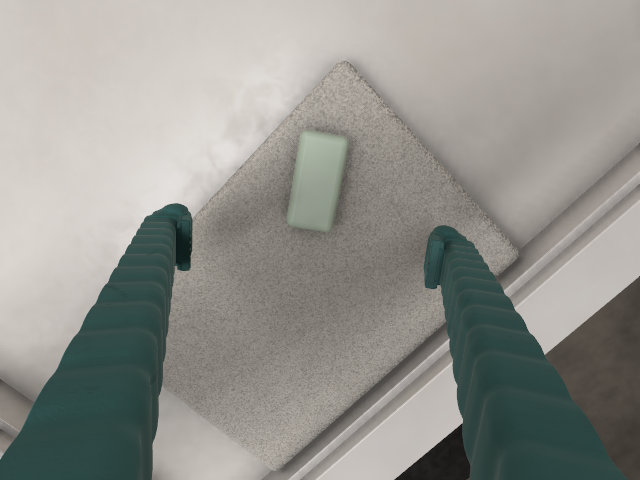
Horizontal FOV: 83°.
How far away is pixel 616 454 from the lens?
154.9cm

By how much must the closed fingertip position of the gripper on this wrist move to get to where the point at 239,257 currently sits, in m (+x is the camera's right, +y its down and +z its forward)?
(-0.082, 0.018, 0.099)

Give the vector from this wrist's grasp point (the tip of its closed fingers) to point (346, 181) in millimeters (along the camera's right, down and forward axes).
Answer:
(36, -65, 85)

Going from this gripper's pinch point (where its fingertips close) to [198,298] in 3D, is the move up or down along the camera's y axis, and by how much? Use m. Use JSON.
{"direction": "down", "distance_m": 0.065}

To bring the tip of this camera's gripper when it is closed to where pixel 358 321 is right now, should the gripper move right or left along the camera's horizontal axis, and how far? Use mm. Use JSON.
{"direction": "right", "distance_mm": 53}

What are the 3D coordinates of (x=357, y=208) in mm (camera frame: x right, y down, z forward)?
(41, -34, 395)

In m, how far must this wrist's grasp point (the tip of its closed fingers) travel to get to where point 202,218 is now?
0.151

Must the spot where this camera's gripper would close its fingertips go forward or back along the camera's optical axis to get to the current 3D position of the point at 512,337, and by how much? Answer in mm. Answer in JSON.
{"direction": "back", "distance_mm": 181}

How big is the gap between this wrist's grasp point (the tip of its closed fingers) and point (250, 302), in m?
0.150

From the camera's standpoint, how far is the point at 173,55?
1.226 feet

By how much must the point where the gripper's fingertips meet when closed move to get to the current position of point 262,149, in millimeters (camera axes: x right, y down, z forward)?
(-53, -97, 75)

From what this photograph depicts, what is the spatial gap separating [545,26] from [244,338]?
0.474 m

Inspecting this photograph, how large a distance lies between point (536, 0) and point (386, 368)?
43.5 centimetres

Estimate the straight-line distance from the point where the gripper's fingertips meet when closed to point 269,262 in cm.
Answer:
11.6

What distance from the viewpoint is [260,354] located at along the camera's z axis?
430 mm

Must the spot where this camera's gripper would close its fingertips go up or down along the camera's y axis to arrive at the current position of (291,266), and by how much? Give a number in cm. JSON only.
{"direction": "down", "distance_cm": 2.8}

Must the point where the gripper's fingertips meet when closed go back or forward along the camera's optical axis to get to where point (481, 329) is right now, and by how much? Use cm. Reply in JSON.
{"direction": "back", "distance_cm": 17.6}

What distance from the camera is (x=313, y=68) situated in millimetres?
381

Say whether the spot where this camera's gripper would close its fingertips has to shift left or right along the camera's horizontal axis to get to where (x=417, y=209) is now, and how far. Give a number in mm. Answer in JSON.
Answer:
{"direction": "right", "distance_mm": 115}

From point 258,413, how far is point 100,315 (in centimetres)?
38.8
